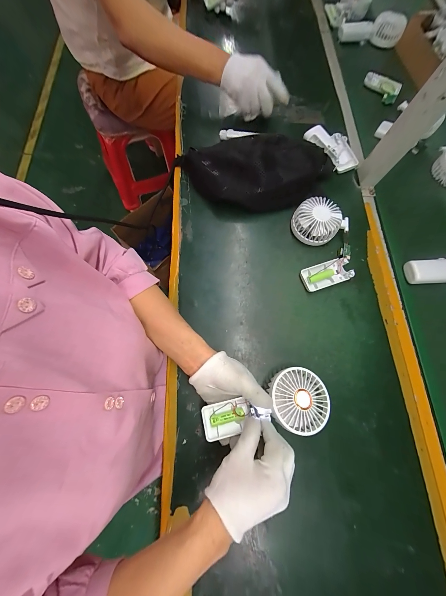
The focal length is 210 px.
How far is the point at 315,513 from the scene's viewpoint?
0.31 meters

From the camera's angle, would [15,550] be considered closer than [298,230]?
Yes

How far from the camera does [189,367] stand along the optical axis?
0.31 meters

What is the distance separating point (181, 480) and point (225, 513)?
13.2 cm

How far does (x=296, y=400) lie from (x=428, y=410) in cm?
24.3

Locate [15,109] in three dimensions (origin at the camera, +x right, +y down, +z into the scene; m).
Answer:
(-1.363, -1.233, 1.394)

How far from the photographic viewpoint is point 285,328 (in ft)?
1.25

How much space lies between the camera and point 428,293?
493 millimetres

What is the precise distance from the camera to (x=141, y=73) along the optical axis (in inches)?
23.86

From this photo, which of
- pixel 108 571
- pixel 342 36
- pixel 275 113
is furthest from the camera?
pixel 342 36

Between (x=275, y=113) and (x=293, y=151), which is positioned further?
(x=275, y=113)

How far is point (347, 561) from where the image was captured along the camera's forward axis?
0.966 ft

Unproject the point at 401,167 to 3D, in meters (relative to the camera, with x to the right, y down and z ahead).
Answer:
(0.478, -0.349, 0.570)

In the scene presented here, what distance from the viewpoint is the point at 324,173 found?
1.472 ft

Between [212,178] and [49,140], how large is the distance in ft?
5.30

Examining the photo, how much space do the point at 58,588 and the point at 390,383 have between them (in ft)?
1.62

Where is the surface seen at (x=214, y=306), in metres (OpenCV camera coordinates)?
(-0.016, 0.015, 0.385)

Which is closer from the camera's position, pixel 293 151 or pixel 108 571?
pixel 108 571

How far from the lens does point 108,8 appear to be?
16.98 inches

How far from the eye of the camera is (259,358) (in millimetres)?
365

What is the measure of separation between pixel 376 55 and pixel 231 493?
1143mm

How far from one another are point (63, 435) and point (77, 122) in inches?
69.01

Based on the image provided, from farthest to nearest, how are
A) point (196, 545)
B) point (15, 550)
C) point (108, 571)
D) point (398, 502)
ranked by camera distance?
point (398, 502) → point (108, 571) → point (196, 545) → point (15, 550)
